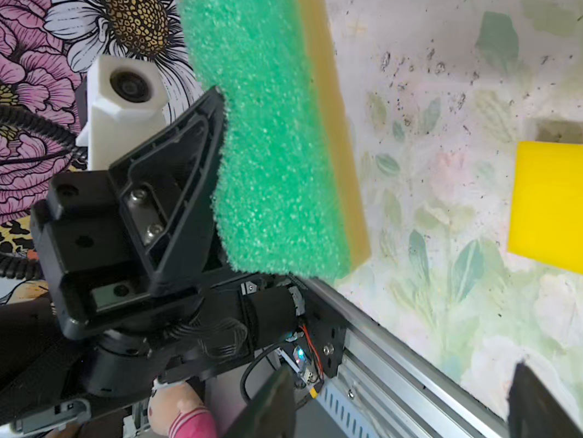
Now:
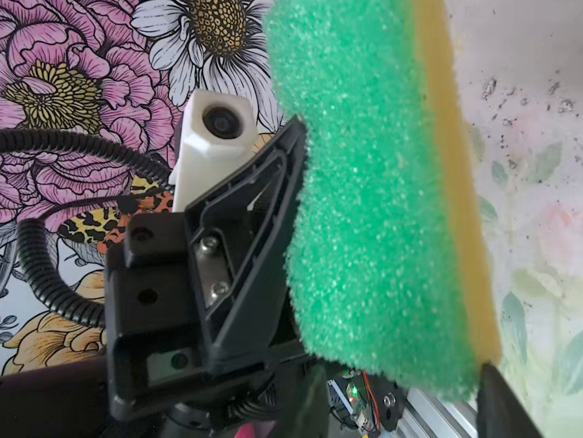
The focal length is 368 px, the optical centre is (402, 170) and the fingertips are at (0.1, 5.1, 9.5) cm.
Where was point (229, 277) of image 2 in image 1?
[161, 220]
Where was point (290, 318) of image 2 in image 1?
[218, 247]
